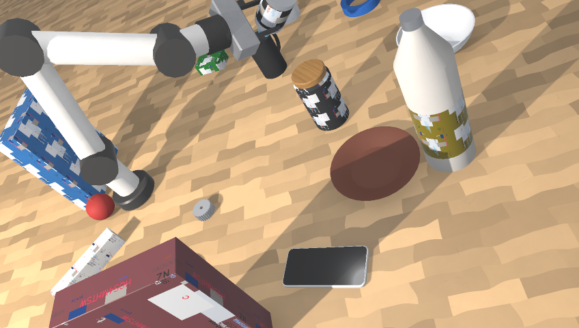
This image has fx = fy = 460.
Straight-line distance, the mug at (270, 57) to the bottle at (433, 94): 0.59 metres.
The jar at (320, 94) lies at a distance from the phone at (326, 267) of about 0.35 metres.
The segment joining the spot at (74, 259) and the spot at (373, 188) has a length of 0.76 metres.
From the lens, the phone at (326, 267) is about 0.79 metres away.
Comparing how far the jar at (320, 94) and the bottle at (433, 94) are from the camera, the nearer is the bottle.
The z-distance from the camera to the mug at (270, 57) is 1.17 metres.
